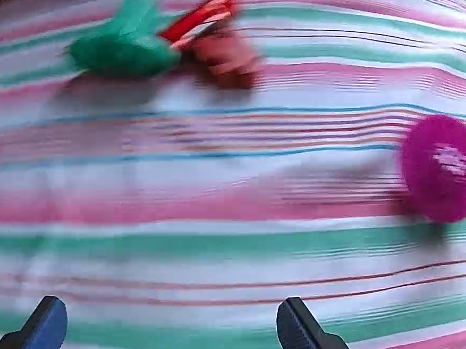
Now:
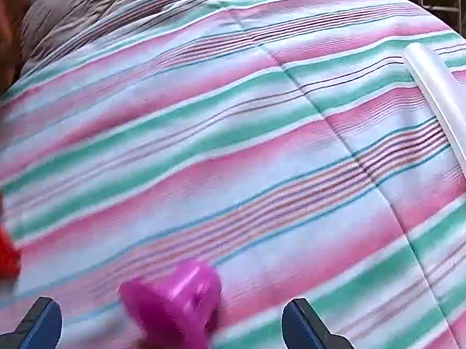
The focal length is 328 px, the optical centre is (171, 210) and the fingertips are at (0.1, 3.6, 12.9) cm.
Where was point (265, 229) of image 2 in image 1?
out of view
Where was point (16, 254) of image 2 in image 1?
[259, 68]
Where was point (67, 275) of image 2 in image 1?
[318, 107]
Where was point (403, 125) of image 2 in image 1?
out of view
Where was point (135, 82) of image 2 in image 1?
out of view
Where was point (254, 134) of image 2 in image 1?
out of view
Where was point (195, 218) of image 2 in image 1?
[436, 109]
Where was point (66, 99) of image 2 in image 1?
out of view
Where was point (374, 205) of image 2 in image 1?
out of view
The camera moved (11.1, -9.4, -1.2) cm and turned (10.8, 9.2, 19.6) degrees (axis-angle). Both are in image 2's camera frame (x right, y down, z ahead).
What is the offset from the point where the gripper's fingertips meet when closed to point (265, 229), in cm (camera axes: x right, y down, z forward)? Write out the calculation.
Match in image 1: out of view, so can't triangulate
Depth by eye ≈ 20.0 cm
Right of the camera ≈ 5.9 cm
Down from the camera ≈ 1.1 cm
From the fingertips = (right, down, depth) - fingertips = (5.9, 1.1, 20.0) - (0.1, 3.6, 12.9) = (5.8, -2.5, 7.1) cm
Between the fingers? no
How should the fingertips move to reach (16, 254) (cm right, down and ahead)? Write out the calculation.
Match in image 1: (259, 68)
Lens distortion: too large to triangulate
Depth by eye ≈ 22.0 cm
Right of the camera ≈ -11.3 cm
Down from the camera ≈ 3.2 cm
From the fingertips = (right, down, depth) - fingertips = (-11.3, 3.2, 22.0) - (0.1, 3.6, 12.9) = (-11.4, -0.4, 9.1) cm
Between the fingers? no
